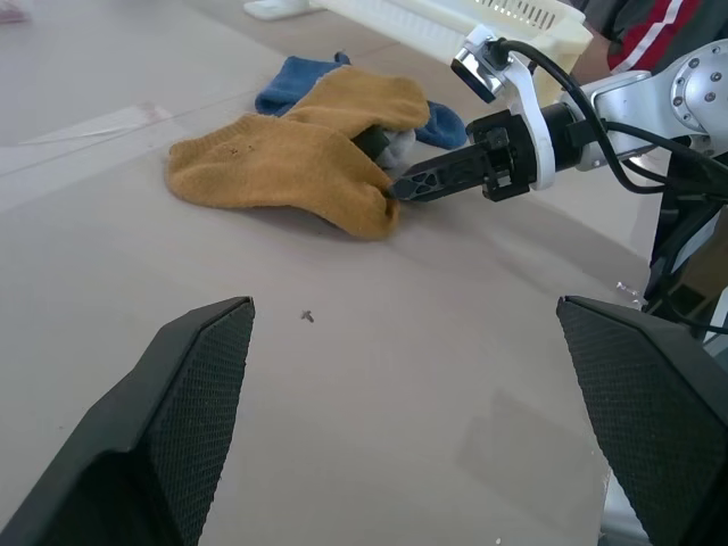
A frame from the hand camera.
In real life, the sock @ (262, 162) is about 15.9 centimetres long.
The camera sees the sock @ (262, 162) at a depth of 31.3 centimetres.
